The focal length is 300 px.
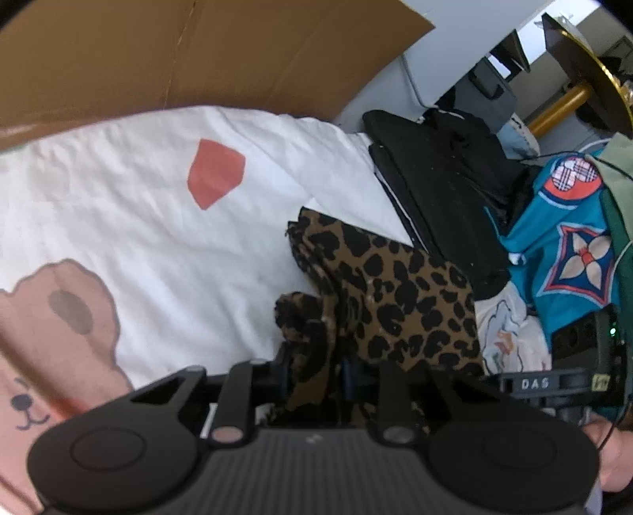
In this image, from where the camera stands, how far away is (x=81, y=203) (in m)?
0.137

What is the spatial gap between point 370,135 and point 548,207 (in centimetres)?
35.0

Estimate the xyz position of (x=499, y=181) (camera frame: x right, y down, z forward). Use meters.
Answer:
(0.358, -0.188, 0.470)

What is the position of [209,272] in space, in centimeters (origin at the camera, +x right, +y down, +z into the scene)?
(-6.5, -0.3, 16.5)

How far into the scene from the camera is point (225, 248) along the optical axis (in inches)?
6.94

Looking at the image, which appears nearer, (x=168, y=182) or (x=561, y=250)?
(x=168, y=182)

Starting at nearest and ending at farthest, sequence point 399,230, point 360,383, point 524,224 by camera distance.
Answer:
point 360,383 < point 399,230 < point 524,224

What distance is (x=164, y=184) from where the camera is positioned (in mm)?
174

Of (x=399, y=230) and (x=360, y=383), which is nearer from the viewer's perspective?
(x=360, y=383)

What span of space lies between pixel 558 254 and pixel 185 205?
1.830ft

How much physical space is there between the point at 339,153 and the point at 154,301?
0.251 meters

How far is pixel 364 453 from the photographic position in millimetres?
54

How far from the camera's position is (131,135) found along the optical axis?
0.576ft

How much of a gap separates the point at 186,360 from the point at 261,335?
0.046 metres

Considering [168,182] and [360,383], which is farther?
[168,182]

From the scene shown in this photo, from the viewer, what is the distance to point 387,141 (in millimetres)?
357

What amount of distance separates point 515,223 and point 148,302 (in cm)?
54.1

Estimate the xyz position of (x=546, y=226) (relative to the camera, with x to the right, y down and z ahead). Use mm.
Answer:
(414, -92, 402)

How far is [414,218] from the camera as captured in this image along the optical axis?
31.7cm

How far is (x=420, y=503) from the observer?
0.124 feet

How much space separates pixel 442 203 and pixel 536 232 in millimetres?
238

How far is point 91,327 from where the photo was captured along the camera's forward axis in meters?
0.116

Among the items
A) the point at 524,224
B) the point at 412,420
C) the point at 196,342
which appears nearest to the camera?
the point at 412,420
